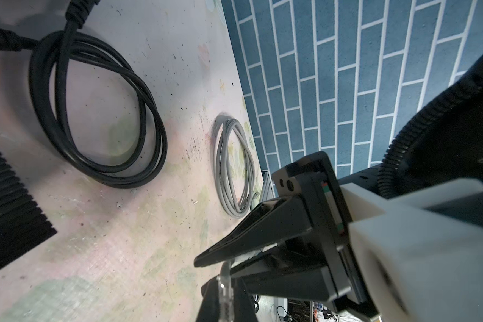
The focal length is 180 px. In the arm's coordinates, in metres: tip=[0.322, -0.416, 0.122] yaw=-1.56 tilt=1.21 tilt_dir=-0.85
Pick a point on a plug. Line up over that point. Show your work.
Plug: at (225, 294)
Going straight down, the gripper lands at: (95, 265)
Error right in the image ≈ -0.009 m (measured in the arm's xy plane; from this camera angle, the point appears right of the landing spot)
Error up in the image ≈ 0.000 m
Image right, in the arm's axes = (cos(yaw), sin(yaw)) = (cos(-1.56), sin(-1.56)) = (0.011, -1.000)
Image up, in the arm's axes = (-sin(yaw), cos(yaw)) = (1.000, 0.011)
Move = error right × image right + error up × image up = -0.009 × (0.011, -1.000) + 0.000 × (1.000, 0.011) = (0.000, 0.009) m
Target = tip + move = (0.322, -0.416) + (0.000, 0.009) = (0.322, -0.407) m
Distance to move = √(0.000² + 0.009²) = 0.009 m
Already lined up (within 0.02 m)? 0.009 < 0.02, so yes
